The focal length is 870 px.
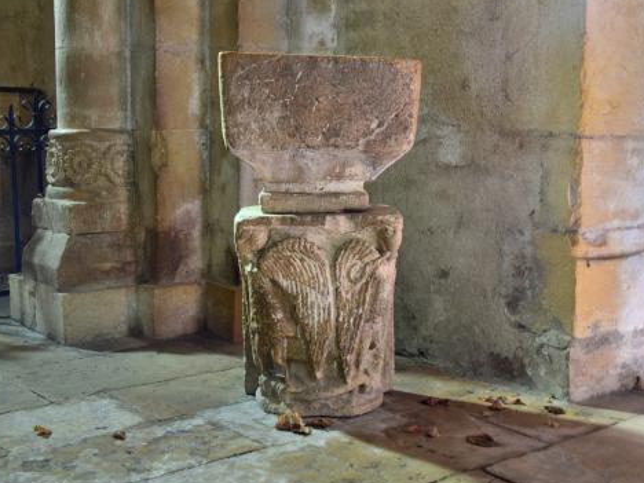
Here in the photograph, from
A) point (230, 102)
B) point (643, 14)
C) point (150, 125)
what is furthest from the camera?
point (150, 125)

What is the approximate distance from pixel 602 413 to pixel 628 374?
37cm

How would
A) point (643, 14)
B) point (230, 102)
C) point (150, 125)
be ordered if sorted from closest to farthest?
point (230, 102) < point (643, 14) < point (150, 125)

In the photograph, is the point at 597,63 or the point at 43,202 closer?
the point at 597,63

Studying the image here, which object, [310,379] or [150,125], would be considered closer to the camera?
[310,379]

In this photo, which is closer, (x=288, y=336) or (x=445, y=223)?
(x=288, y=336)

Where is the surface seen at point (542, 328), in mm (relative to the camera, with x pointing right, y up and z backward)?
(860, -337, -3387)

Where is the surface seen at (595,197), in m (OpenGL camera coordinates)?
(1.02, 0.16, -3.26)

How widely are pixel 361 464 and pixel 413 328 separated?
1.32 m

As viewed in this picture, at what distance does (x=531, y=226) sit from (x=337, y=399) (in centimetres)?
103

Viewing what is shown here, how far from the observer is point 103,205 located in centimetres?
432

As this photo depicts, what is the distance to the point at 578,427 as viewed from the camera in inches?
120

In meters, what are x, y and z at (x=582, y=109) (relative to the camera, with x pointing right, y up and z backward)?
(0.96, 0.48, -3.20)

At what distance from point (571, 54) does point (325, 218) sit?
1114mm

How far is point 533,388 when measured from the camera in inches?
135

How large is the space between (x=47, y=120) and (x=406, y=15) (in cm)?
258

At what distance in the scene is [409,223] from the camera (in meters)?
3.90

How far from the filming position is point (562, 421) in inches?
122

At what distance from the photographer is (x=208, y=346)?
4236 mm

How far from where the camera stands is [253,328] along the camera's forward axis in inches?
122

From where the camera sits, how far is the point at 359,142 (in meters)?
2.92

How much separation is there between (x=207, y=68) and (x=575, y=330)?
7.44ft

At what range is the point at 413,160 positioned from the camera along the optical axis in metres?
3.86
